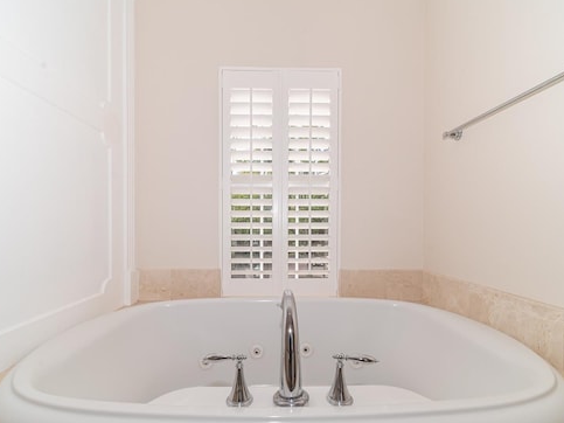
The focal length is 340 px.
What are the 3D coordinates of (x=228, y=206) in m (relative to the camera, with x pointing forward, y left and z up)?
(1.74, 0.27, 0.02)

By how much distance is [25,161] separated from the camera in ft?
3.13

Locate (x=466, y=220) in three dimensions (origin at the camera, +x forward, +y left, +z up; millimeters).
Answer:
(1362, -730, -37)

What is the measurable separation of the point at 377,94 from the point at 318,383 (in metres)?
1.40

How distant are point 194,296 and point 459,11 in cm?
174

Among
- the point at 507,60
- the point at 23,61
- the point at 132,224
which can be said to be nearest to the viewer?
the point at 23,61

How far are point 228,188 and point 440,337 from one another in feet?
3.73

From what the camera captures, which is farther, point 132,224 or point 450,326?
point 132,224

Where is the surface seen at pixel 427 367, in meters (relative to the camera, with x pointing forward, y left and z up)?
(1.16, -0.50, -0.53)

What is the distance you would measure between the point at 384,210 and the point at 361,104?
21.9 inches

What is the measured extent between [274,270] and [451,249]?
814 mm

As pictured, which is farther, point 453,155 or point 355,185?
point 355,185

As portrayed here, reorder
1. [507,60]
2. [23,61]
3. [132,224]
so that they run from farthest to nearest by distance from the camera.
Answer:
[132,224] → [507,60] → [23,61]

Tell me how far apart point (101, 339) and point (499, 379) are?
111cm

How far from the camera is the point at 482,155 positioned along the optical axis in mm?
1262

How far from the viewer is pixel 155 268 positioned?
67.2 inches

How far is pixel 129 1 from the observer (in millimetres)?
1670

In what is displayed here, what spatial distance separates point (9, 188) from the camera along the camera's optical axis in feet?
2.92

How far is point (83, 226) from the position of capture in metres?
1.25

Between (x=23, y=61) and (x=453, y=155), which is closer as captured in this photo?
(x=23, y=61)

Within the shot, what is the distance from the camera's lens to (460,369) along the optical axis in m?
1.00

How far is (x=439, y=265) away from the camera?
5.14ft

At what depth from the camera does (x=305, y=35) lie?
178 cm
